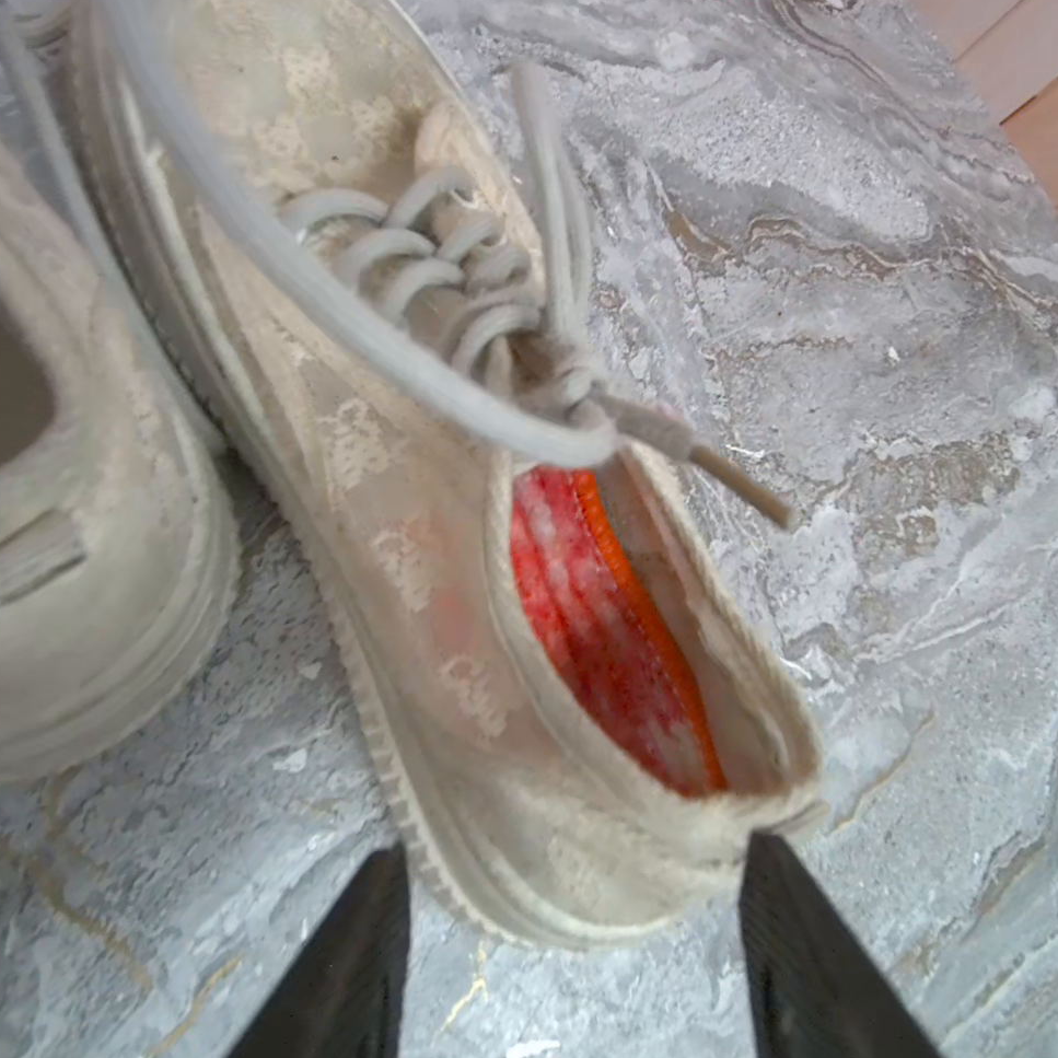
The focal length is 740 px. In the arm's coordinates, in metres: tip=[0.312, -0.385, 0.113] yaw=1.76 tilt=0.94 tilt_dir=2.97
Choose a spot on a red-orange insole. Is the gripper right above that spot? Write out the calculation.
Red-orange insole: pixel (594, 626)
Spot straight below the gripper: (461, 843)
Gap right in the image: about 0.021 m
Gap up in the image: about 0.036 m
Image right, in the arm's axes = (cos(yaw), sin(yaw)) = (cos(1.76), sin(1.76)) = (-0.188, 0.982)
Image up, in the arm's axes = (-sin(yaw), cos(yaw)) = (-0.982, -0.188)
Move = gap right * image right + gap up * image up = 0.021 * (-0.188, 0.982) + 0.036 * (-0.982, -0.188) = (-0.039, 0.014) m
Target = tip + move = (0.312, -0.385) + (-0.039, 0.014) = (0.273, -0.371) m
Length of the move = sqrt((-0.039)^2 + 0.014^2) = 0.041 m
Lined up (within 0.02 m)? 0.041 >= 0.02, so no
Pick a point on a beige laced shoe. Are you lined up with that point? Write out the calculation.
Beige laced shoe: pixel (332, 421)
Spot straight below the gripper: (461, 843)
Gap right in the image: about -0.033 m
Gap up in the image: about 0.068 m
Image right, in the arm's axes = (cos(yaw), sin(yaw)) = (cos(1.76), sin(1.76)) = (-0.188, 0.982)
Image up, in the arm's axes = (-sin(yaw), cos(yaw)) = (-0.982, -0.188)
Move = gap right * image right + gap up * image up = -0.033 * (-0.188, 0.982) + 0.068 * (-0.982, -0.188) = (-0.061, -0.045) m
Target = tip + move = (0.312, -0.385) + (-0.061, -0.045) = (0.251, -0.430) m
Length of the move = sqrt((-0.061)^2 + (-0.045)^2) = 0.076 m
Lined up (within 0.02 m)? 0.076 >= 0.02, so no
